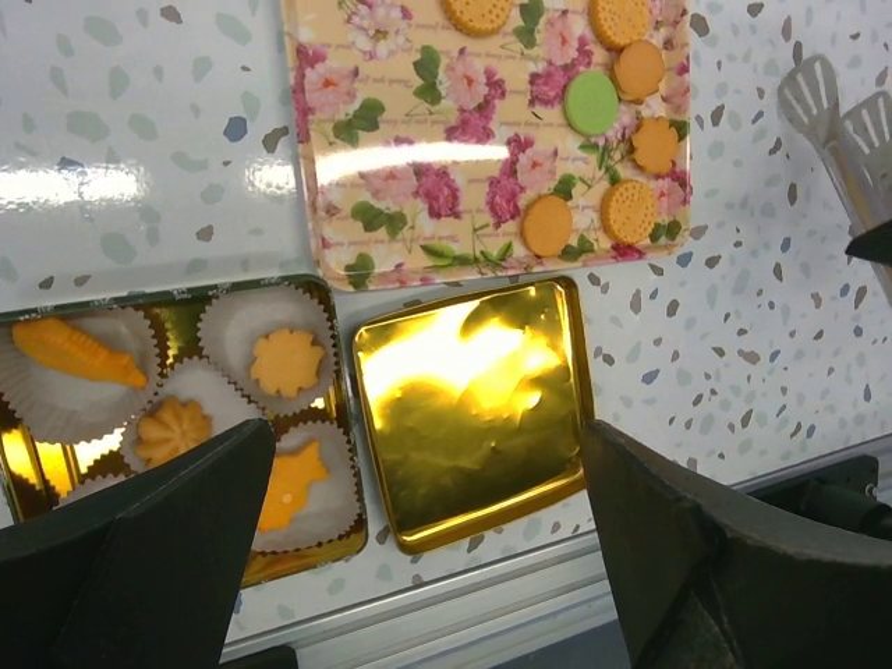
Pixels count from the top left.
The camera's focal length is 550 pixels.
**Which edge of the orange cookie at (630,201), right or left as the camera sees it, should a person grab to hold it at the end farthest from the gripper?**
right

**Of two statements, 'the orange cookie is left of the centre' and 'the orange cookie is right of the centre', which is false, the second or the first?**
the first

